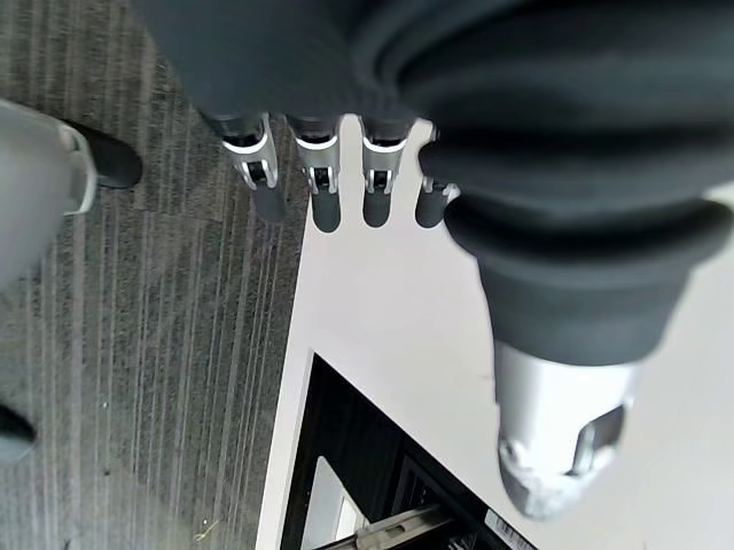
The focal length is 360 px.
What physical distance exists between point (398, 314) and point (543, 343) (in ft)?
1.276

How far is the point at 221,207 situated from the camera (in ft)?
1.895

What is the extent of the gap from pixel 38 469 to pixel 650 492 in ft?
2.484

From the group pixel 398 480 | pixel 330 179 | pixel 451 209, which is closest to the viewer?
pixel 451 209

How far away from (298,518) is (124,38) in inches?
31.05

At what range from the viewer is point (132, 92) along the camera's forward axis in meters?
0.479

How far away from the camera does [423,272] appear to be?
41.3 centimetres

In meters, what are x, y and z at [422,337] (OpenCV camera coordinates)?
(0.058, 0.050, 0.409)

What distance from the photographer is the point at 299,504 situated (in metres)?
0.641

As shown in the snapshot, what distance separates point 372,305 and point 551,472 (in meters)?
0.431

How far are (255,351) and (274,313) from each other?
80mm

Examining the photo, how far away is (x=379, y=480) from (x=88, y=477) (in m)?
0.480

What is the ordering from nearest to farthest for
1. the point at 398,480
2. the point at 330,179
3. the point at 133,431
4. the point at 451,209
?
the point at 451,209
the point at 330,179
the point at 398,480
the point at 133,431

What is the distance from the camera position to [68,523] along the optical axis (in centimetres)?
56.5

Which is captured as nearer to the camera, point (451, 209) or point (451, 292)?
point (451, 209)

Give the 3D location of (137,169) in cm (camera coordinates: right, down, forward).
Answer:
(-33.0, -17.6, 49.9)

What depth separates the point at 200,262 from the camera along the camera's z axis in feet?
1.900

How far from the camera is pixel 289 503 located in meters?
0.678

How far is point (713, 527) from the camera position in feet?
0.669

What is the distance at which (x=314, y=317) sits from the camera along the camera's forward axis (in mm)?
632

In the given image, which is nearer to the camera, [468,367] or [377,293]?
[468,367]

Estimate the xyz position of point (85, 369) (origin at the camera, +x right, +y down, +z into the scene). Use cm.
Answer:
(-42.8, 11.3, 53.0)

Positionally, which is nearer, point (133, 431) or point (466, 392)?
point (466, 392)
